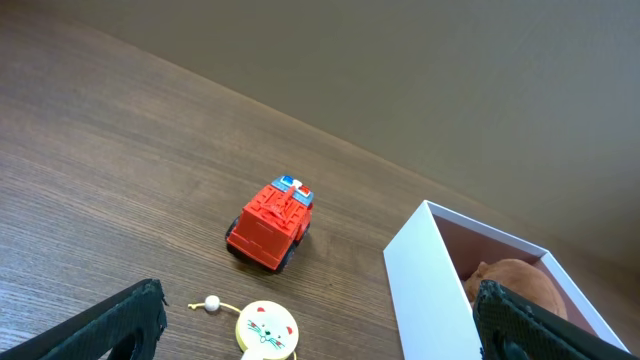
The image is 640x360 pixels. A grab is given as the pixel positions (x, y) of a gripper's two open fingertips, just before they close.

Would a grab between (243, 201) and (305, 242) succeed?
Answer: Yes

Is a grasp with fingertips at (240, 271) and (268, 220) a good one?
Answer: No

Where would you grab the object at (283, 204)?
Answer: [[243, 204], [305, 238]]

